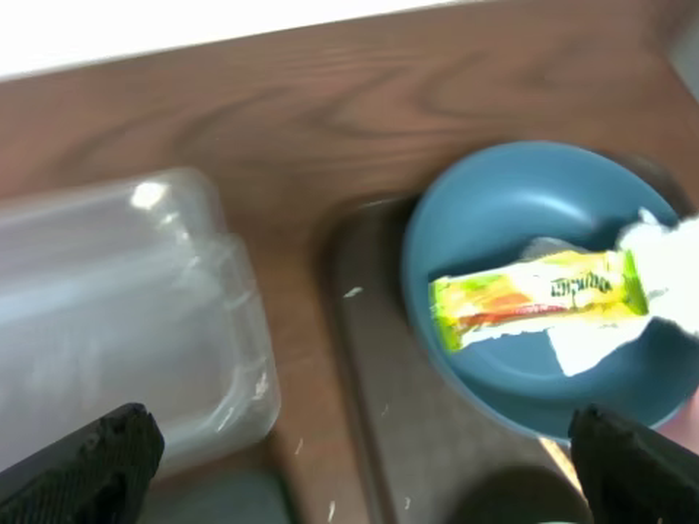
**Question:** Determine whether the point at (x=178, y=300) is located at a distance greater than 100 mm from the camera. Return a boolean.
**Answer:** True

**Question:** Determine whether the point at (x=290, y=348) is located at a distance greater than 190 mm from the camera. Return a boolean.
**Answer:** True

**Question:** Determine whether the point at (x=364, y=403) is located at a distance greater than 100 mm from the camera. Return a boolean.
**Answer:** True

**Question:** Determine whether the point at (x=619, y=112) is located at a distance greater than 750 mm from the camera. Return a boolean.
**Answer:** False

